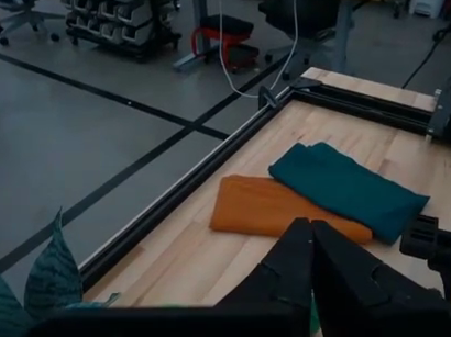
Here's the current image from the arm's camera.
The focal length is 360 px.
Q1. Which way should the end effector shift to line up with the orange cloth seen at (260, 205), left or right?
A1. Left, judging by the image.

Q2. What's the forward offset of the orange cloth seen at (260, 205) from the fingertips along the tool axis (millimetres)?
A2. 409 millimetres along the approach axis.

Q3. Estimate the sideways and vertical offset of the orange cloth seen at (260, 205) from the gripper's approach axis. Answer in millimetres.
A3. Move the gripper 40 millimetres to the left and 175 millimetres down.

